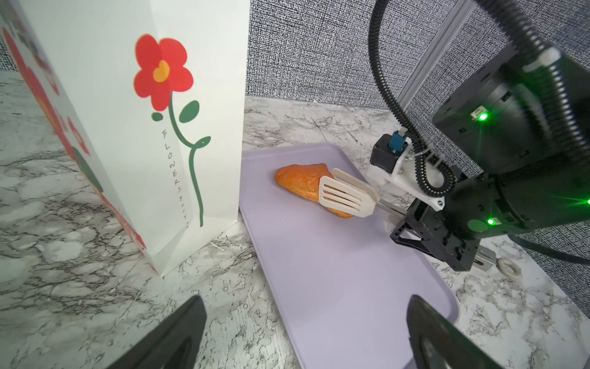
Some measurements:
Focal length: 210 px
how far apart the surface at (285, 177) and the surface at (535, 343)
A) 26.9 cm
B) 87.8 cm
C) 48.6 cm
C
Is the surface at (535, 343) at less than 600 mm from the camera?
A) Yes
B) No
A
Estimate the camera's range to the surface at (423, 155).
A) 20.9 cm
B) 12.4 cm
A
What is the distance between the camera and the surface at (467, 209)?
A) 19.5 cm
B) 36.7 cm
A
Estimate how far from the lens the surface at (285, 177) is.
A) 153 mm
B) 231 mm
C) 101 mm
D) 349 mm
D
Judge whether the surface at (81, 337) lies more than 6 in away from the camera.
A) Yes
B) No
A
